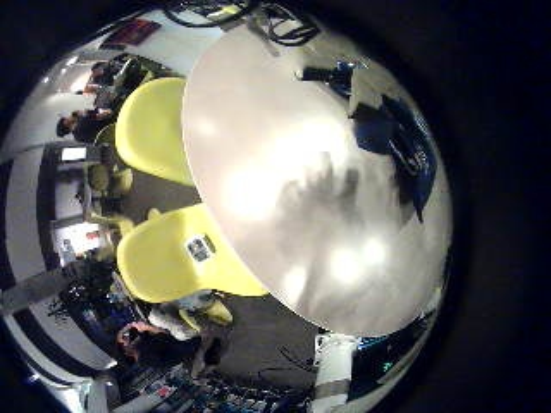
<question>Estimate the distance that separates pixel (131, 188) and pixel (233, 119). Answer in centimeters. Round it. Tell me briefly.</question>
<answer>Estimated: 265 centimetres.</answer>
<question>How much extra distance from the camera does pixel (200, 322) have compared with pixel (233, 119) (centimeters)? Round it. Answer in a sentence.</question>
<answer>I'd say 94 centimetres.</answer>
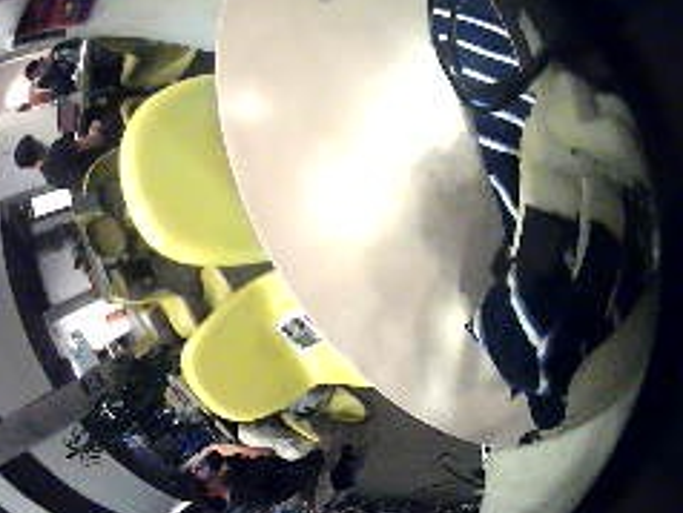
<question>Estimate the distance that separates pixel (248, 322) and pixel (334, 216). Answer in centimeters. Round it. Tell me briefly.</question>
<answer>Estimated: 61 centimetres.</answer>
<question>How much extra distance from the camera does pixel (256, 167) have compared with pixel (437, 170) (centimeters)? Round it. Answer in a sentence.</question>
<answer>I'd say 6 centimetres.</answer>
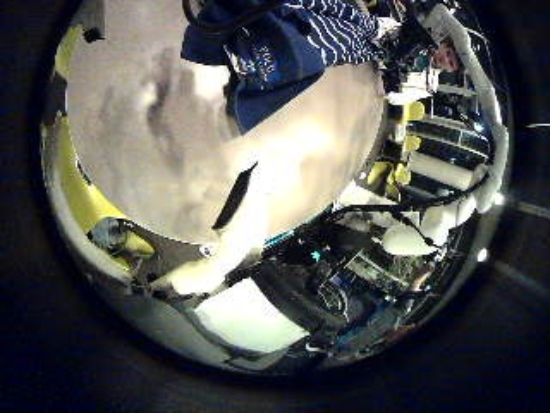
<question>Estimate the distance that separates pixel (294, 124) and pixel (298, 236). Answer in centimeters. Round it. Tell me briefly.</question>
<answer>Estimated: 39 centimetres.</answer>
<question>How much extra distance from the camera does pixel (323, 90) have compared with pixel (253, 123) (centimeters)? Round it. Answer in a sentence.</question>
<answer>I'd say 7 centimetres.</answer>
